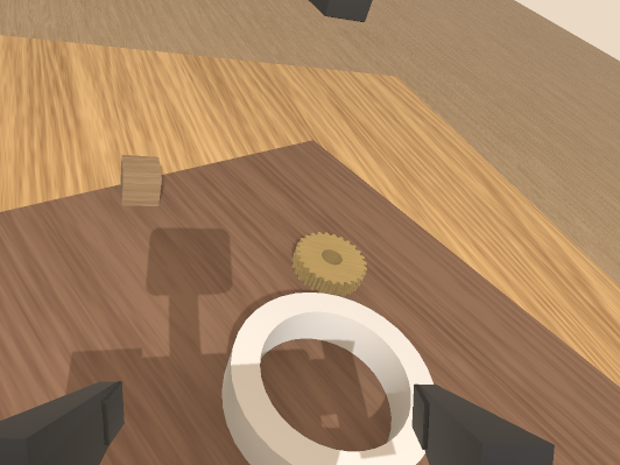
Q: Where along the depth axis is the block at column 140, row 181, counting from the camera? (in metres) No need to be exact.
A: 0.30 m
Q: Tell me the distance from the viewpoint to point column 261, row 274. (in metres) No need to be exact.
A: 0.30 m
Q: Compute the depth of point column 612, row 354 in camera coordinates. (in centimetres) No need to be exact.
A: 34 cm
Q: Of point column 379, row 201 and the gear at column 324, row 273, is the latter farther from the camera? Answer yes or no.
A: no
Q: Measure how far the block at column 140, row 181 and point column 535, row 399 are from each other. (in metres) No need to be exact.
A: 0.27 m
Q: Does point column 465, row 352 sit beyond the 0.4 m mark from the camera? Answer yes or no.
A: no
